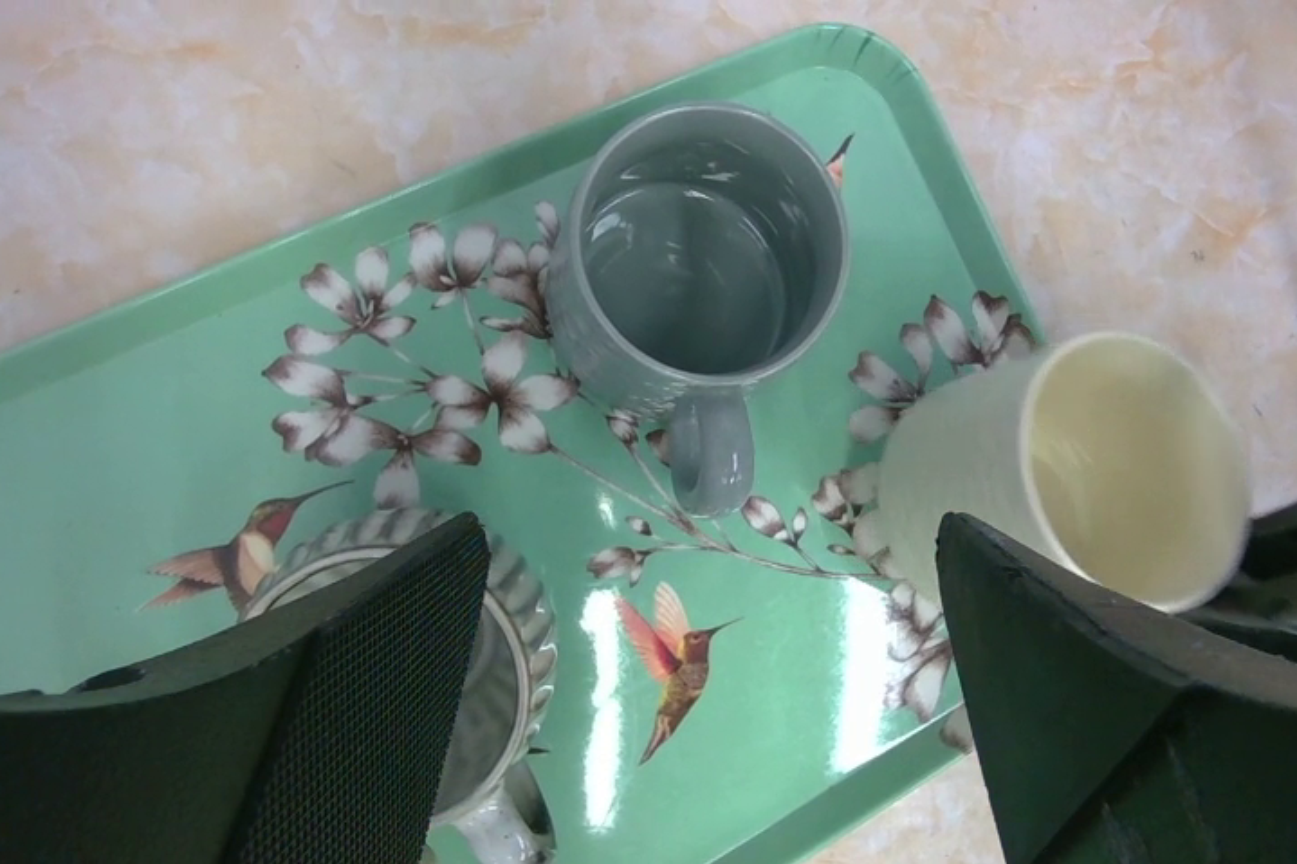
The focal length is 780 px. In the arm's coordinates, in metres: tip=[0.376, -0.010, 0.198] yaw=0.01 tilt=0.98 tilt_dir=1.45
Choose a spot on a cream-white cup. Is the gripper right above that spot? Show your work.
Cream-white cup: at (1077, 446)
Going straight down, the gripper lands at: (628, 523)
Offset right in the image ~ 0.172 m
Offset up in the image ~ 0.031 m
Image right, in the arm's axes = (cos(yaw), sin(yaw)) = (cos(0.01), sin(0.01)) = (1.000, 0.010)
Image up, in the arm's axes = (-sin(yaw), cos(yaw)) = (-0.010, 1.000)
Move = offset right * image right + offset up * image up = 0.172 * (1.000, 0.010) + 0.031 * (-0.010, 1.000) = (0.172, 0.033) m
Goal = tip + move = (0.376, -0.010) + (0.172, 0.033) = (0.548, 0.023) m
Distance to move = sqrt(0.172**2 + 0.033**2) = 0.175 m
Lined up (within 0.02 m)? 0.175 >= 0.02, so no
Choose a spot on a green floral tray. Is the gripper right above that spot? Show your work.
Green floral tray: at (340, 361)
Going straight down, the gripper lands at: (628, 523)
Offset right in the image ~ -0.112 m
Offset up in the image ~ 0.060 m
Image right, in the arm's axes = (cos(yaw), sin(yaw)) = (cos(0.01), sin(0.01)) = (1.000, 0.010)
Image up, in the arm's axes = (-sin(yaw), cos(yaw)) = (-0.010, 1.000)
Move = offset right * image right + offset up * image up = -0.112 * (1.000, 0.010) + 0.060 * (-0.010, 1.000) = (-0.113, 0.059) m
Goal = tip + move = (0.376, -0.010) + (-0.113, 0.059) = (0.263, 0.049) m
Distance to move = sqrt((-0.113)**2 + 0.059**2) = 0.127 m
Lined up (within 0.02 m)? 0.127 >= 0.02, so no
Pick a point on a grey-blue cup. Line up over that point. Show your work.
Grey-blue cup: at (700, 251)
Going straight down, the gripper lands at: (628, 523)
Offset right in the image ~ 0.027 m
Offset up in the image ~ 0.112 m
Image right, in the arm's axes = (cos(yaw), sin(yaw)) = (cos(0.01), sin(0.01)) = (1.000, 0.010)
Image up, in the arm's axes = (-sin(yaw), cos(yaw)) = (-0.010, 1.000)
Move = offset right * image right + offset up * image up = 0.027 * (1.000, 0.010) + 0.112 * (-0.010, 1.000) = (0.026, 0.112) m
Goal = tip + move = (0.376, -0.010) + (0.026, 0.112) = (0.402, 0.102) m
Distance to move = sqrt(0.026**2 + 0.112**2) = 0.115 m
Lined up before the move (within 0.02 m)? 0.115 >= 0.02, so no
